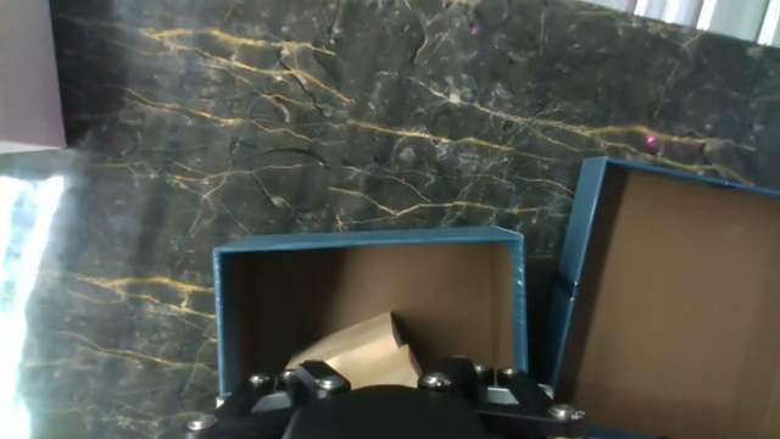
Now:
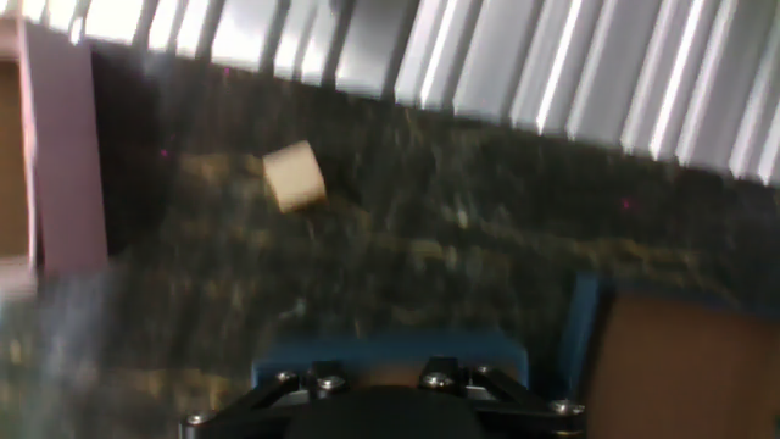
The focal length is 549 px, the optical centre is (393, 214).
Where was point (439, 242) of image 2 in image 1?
[428, 128]
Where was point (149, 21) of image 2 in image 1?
out of view
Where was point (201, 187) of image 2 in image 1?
[162, 67]
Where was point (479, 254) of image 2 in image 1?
[474, 141]
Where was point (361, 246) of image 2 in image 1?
[342, 134]
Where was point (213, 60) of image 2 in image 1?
out of view
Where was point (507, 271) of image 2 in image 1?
[505, 159]
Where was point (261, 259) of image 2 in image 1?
[231, 148]
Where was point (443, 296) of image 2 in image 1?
[433, 189]
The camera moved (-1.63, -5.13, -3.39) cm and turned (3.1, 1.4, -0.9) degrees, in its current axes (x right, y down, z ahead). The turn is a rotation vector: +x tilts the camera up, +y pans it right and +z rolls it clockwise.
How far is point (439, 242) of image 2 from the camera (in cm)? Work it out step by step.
In image 1: (428, 128)
Lens distortion: small
Without the rotation = (428, 128) rotated by (-3.1, -1.4, 0.9) degrees = (415, 159)
Disparity in y = 159 − 242 = -83 px
Pixels from centre = 159 − 214 = -55 px
Depth = (focal length × move down − pixels from centre × move ahead) / disparity = (549 × (-5.13) − (-55) × (-3.39)) / (-83) = (-2816.37 − 186.45) / (-83) = -3002.82 / (-83) = 36.2 cm
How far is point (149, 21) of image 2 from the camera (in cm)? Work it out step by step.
In image 1: out of view, so can't triangulate
Estimated depth ≈ 34.7 cm
